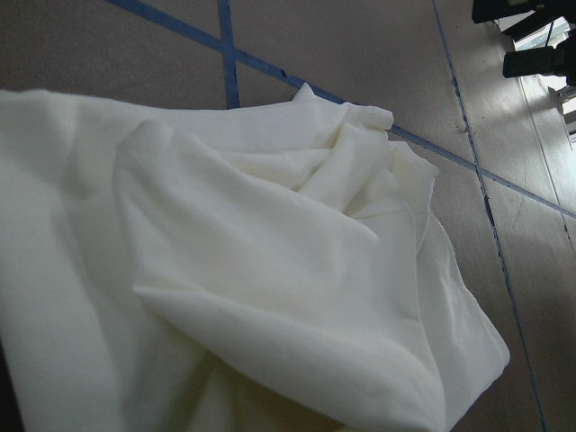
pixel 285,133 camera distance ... 0.265 metres
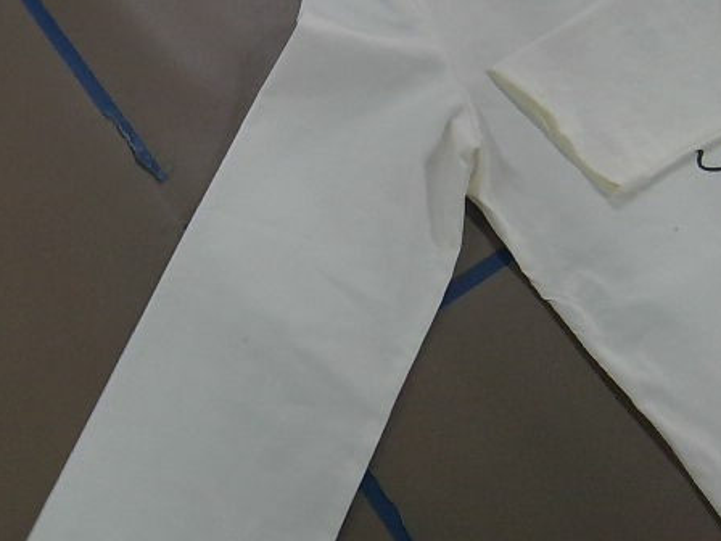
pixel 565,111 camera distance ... 0.486 metres
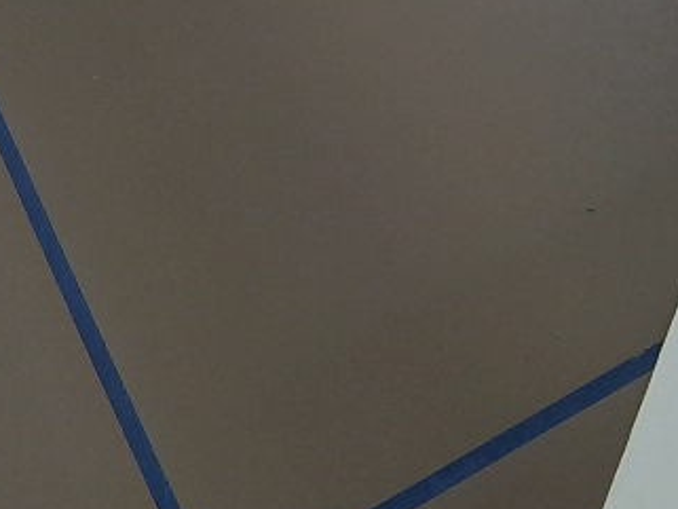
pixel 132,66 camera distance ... 0.577 metres
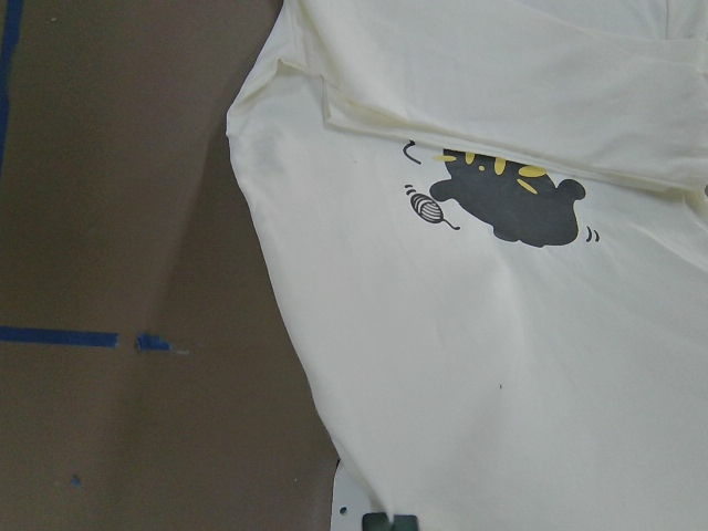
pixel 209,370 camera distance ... 0.386 metres
